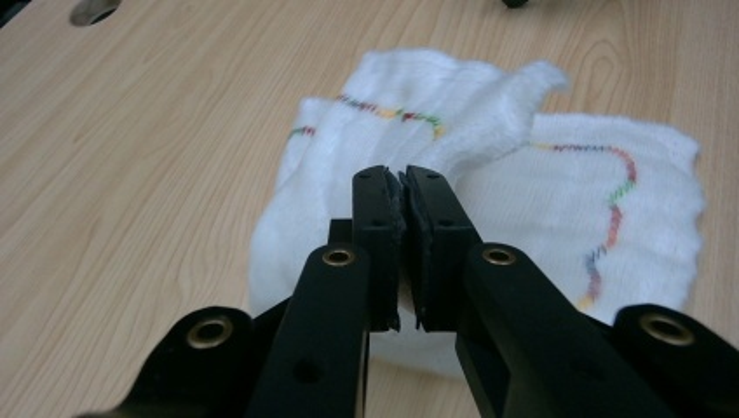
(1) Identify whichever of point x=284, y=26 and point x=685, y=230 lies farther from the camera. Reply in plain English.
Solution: I'd go with point x=284, y=26.
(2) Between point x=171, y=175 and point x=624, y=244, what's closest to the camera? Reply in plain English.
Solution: Point x=624, y=244, by the look of it.
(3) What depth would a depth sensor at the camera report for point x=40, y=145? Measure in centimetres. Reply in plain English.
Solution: It's 25.6 centimeters away.
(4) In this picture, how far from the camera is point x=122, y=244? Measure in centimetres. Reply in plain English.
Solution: I'd estimate 20.6 centimeters.
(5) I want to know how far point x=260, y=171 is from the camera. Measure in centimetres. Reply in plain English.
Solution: The camera is 21.3 centimeters from point x=260, y=171.
